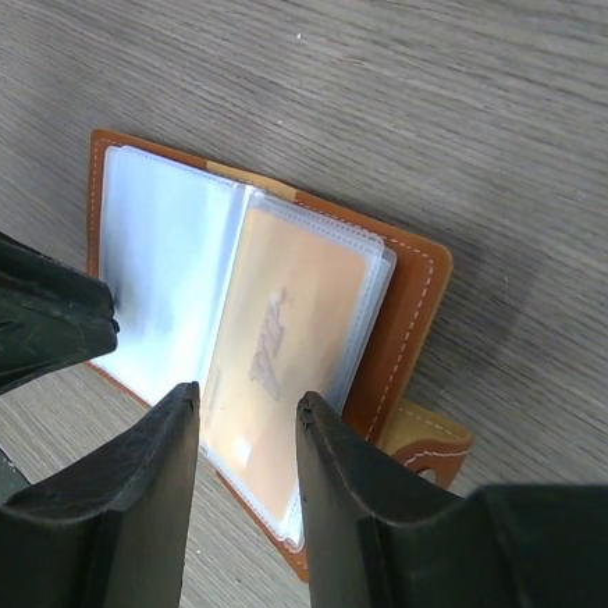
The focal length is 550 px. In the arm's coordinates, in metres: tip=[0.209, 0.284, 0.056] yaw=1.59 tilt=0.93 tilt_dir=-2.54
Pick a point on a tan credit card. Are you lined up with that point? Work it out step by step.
Tan credit card: pixel (295, 288)
Going straight down, the gripper lands at: (280, 387)
Offset right in the picture ≈ 0.005 m
Offset up in the picture ≈ 0.029 m
Picture right, in the arm's axes = (cos(yaw), sin(yaw)) = (cos(1.59), sin(1.59)) = (-0.019, 1.000)
Picture up, in the arm's axes = (-sin(yaw), cos(yaw)) = (-1.000, -0.019)
Move = offset right * picture right + offset up * picture up = 0.005 * (-0.019, 1.000) + 0.029 * (-1.000, -0.019) = (-0.029, 0.004) m
Target = tip + move = (0.209, 0.284) + (-0.029, 0.004) = (0.180, 0.288) m
Length of the move = sqrt((-0.029)^2 + 0.004^2) = 0.029 m
Lined up (within 0.02 m)? 0.029 >= 0.02, so no
